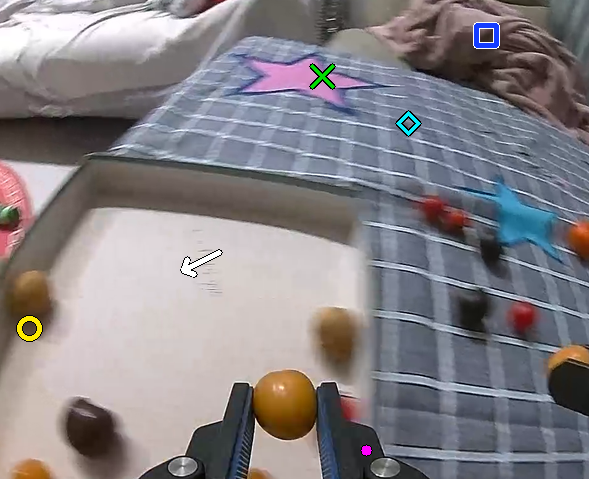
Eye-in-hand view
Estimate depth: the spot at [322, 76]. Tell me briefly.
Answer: I'd estimate 51.4 centimetres.
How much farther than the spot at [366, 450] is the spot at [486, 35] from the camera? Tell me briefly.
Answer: Close to 74.3 centimetres.
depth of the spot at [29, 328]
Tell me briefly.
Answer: Around 18.0 centimetres.
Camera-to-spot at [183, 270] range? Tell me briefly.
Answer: The spot at [183, 270] sits about 22.7 centimetres away.
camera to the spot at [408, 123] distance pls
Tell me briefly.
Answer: It's about 43.8 centimetres away.
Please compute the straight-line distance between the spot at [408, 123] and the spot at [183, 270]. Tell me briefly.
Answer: Approximately 33.6 centimetres.
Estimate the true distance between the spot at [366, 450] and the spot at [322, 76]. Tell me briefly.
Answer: ~52.0 centimetres
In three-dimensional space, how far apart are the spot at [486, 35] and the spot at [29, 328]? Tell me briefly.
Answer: That's roughly 110.7 centimetres.
